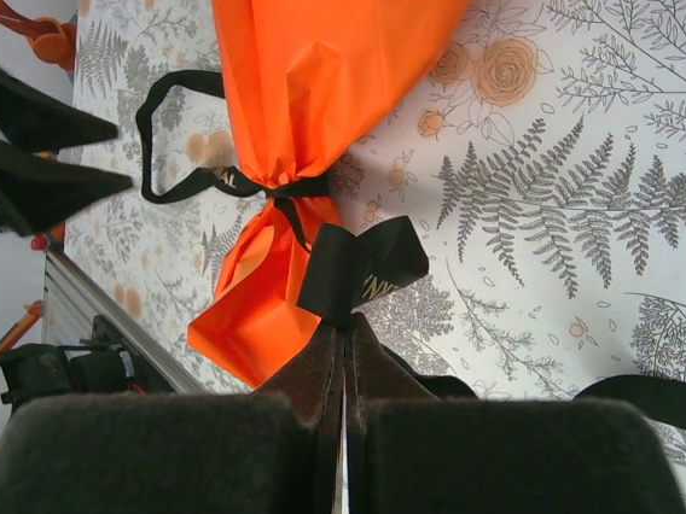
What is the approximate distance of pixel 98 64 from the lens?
63.3cm

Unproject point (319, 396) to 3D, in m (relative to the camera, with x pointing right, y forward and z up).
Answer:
(-0.004, 0.080, -0.024)

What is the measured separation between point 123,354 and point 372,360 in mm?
616

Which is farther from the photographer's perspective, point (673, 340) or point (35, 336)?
point (35, 336)

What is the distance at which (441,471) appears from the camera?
1.23 inches

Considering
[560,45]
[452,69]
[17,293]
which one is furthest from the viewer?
[17,293]

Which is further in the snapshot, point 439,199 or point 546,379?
point 439,199

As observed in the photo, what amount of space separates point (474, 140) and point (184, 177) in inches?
13.37

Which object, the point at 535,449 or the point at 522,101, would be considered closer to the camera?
the point at 535,449

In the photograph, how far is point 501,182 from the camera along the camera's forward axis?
0.29m

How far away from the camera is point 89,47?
645 millimetres

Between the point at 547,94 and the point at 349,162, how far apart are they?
152 mm

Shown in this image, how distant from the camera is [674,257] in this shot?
0.24 meters

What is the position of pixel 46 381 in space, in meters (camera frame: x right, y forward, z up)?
(-0.336, 0.540, -0.142)

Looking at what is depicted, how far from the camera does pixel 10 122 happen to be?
1.093 ft

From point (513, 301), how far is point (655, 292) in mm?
77

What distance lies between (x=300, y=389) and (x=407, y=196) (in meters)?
0.27

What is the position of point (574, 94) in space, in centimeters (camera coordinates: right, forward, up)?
(12.9, 26.2, 9.1)

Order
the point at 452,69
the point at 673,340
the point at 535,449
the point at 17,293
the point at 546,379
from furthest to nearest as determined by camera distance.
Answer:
1. the point at 17,293
2. the point at 452,69
3. the point at 546,379
4. the point at 673,340
5. the point at 535,449

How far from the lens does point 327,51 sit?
0.860 ft

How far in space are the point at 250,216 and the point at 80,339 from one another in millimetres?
422

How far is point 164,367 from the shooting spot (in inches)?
22.92

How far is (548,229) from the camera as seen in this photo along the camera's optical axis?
0.28m
